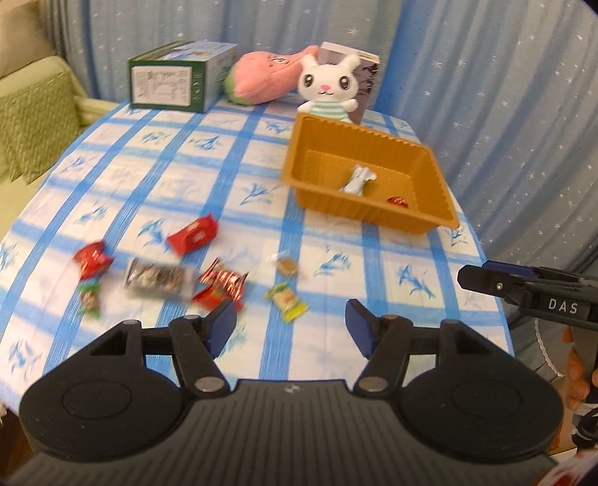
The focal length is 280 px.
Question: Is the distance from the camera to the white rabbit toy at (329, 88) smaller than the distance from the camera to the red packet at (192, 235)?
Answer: No

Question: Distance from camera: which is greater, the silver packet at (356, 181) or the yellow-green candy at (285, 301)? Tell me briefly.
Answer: The silver packet is the farther one.

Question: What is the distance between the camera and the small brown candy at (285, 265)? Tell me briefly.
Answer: About 13.1 inches.

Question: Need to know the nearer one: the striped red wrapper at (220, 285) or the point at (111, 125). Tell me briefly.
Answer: Closer: the striped red wrapper at (220, 285)

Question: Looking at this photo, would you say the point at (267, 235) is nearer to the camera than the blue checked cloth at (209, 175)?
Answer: Yes

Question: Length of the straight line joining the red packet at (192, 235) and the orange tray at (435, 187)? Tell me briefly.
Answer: Roughly 15.6 inches.

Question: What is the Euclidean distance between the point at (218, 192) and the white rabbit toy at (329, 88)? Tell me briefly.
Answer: My estimate is 12.1 inches.

